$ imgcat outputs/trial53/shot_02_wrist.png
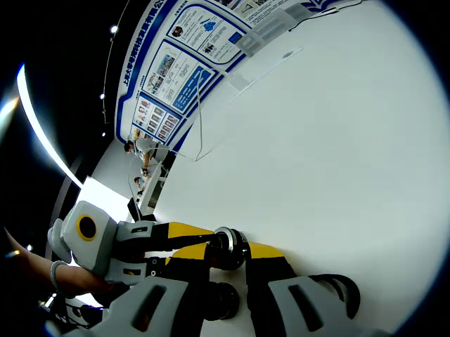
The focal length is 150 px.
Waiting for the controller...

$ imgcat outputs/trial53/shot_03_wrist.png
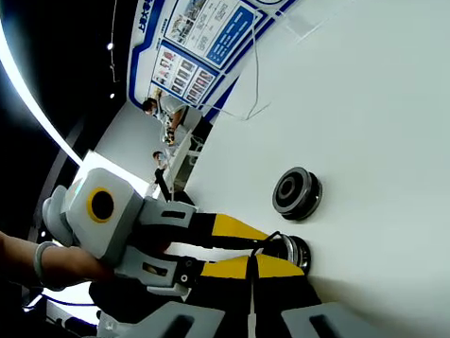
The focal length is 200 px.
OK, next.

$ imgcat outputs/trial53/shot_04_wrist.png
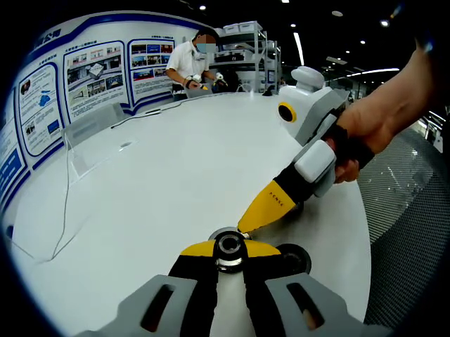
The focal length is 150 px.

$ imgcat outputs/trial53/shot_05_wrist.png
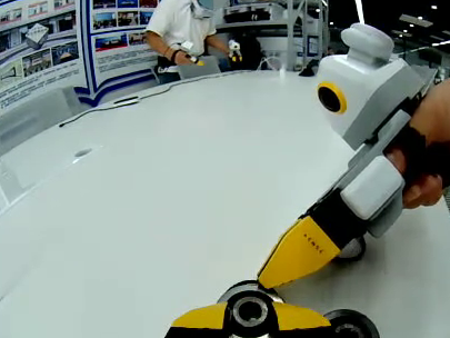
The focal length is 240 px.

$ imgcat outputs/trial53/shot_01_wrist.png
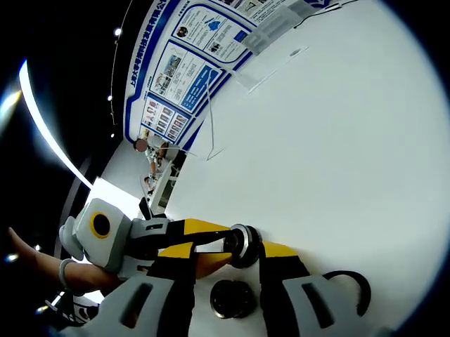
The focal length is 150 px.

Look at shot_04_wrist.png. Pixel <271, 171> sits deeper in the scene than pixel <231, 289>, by 14.2 cm.
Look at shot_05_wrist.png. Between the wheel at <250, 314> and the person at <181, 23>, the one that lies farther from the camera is the person.
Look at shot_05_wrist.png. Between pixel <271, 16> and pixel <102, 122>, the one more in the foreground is pixel <102, 122>.
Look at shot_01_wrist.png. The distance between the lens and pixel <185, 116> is 279.0 cm.
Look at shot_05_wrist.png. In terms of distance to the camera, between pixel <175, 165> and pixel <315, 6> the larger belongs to pixel <315, 6>.
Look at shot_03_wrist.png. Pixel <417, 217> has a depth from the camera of 6.6 cm.
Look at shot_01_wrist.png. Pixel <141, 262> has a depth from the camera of 11.8 cm.
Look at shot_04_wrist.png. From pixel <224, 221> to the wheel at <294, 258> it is 9.0 cm.
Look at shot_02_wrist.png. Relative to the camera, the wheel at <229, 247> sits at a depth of 11.4 cm.
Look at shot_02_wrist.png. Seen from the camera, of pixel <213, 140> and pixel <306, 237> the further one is pixel <213, 140>.
